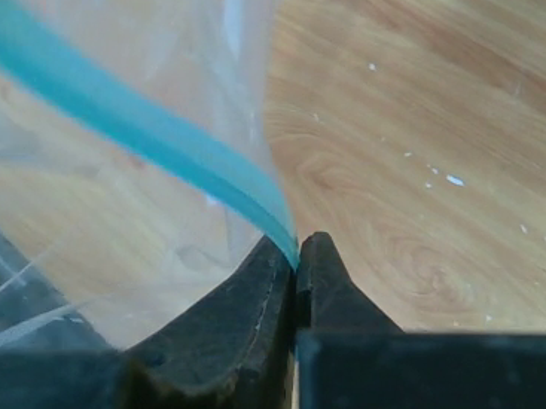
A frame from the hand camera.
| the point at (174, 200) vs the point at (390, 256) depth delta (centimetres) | 7.1 |
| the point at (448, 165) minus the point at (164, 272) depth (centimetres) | -9.9 |
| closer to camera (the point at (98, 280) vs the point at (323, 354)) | point at (323, 354) |
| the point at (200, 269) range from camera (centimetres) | 38.4 |
